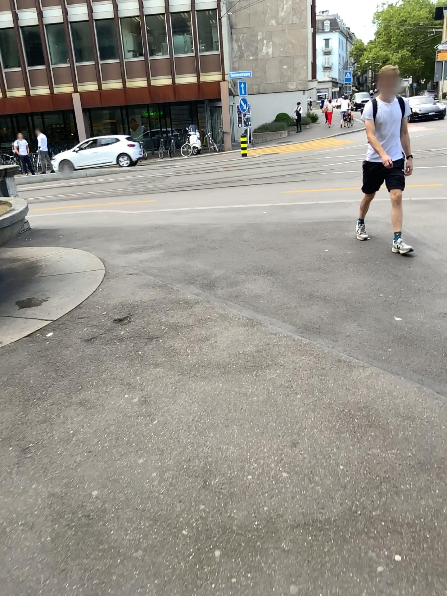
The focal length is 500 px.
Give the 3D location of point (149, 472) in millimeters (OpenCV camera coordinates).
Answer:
(-336, 828, 2264)

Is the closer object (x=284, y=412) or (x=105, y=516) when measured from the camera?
(x=105, y=516)

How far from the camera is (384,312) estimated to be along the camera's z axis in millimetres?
3832

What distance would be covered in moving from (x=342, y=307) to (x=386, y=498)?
2.14m

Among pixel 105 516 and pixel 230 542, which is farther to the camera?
pixel 105 516

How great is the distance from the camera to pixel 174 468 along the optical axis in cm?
229

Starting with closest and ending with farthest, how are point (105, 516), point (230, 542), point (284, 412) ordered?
point (230, 542) < point (105, 516) < point (284, 412)

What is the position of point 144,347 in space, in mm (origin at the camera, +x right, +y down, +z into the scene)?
(-565, 401, 3580)

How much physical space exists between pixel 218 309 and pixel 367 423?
192 cm

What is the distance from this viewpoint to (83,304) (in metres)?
4.50

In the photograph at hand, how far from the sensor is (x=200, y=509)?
6.63 ft

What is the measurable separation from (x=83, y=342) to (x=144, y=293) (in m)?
1.08

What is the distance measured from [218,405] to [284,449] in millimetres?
532

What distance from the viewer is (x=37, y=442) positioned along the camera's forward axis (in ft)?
8.37

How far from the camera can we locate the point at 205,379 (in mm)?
3064

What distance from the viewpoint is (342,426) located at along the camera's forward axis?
8.19ft

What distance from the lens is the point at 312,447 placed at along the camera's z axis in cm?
236

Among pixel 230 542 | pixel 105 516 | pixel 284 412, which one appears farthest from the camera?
pixel 284 412

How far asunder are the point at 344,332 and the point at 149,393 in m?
1.48

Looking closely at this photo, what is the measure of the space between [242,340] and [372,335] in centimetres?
92

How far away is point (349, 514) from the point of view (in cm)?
195

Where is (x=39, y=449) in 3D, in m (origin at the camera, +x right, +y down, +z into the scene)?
(-0.92, 0.79, 2.49)
